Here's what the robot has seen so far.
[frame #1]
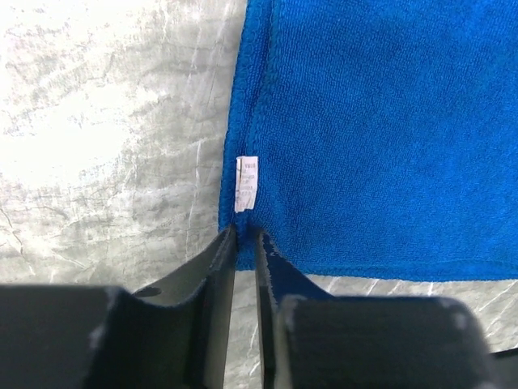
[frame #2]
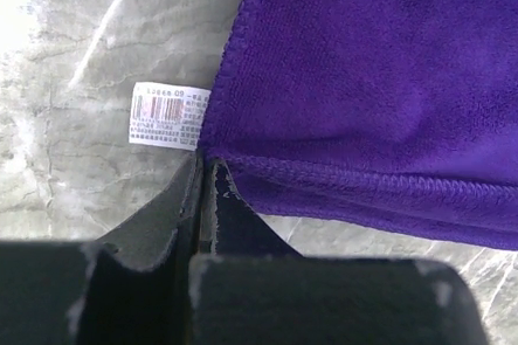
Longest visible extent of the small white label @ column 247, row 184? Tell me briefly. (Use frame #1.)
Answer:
The length of the small white label @ column 247, row 184 is about 1.0 inches.
